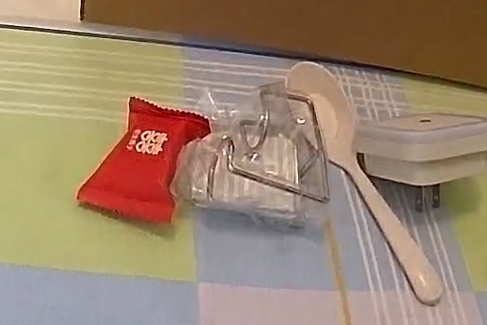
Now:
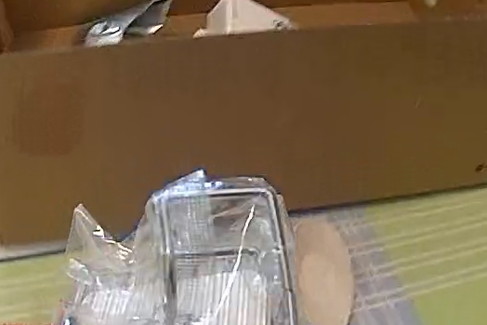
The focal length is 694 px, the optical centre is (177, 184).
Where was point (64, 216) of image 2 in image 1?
[149, 7]
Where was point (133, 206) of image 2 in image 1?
[211, 15]
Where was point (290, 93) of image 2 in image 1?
out of view
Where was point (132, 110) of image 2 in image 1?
out of view
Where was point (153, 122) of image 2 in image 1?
out of view
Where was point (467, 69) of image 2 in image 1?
out of view
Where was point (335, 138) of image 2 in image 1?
out of view
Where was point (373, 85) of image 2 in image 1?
out of view
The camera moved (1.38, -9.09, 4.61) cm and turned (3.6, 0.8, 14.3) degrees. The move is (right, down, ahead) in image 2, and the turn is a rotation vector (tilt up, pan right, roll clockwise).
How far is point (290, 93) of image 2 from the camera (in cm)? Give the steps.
Match in image 1: out of view, so can't triangulate
Estimated depth ≈ 32.5 cm
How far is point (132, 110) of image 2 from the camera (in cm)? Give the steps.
Match in image 1: out of view, so can't triangulate
Estimated depth ≈ 31.7 cm
